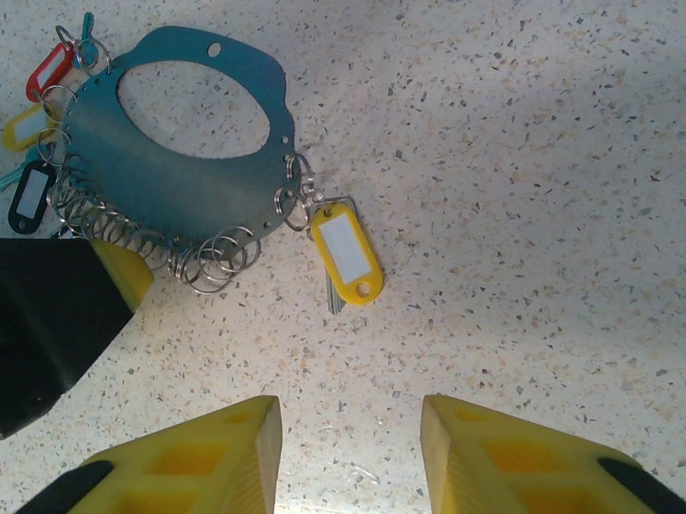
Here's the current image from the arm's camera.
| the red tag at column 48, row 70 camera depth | 27.5cm. |
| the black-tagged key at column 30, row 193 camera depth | 26.5cm. |
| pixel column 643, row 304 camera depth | 15.3cm. |
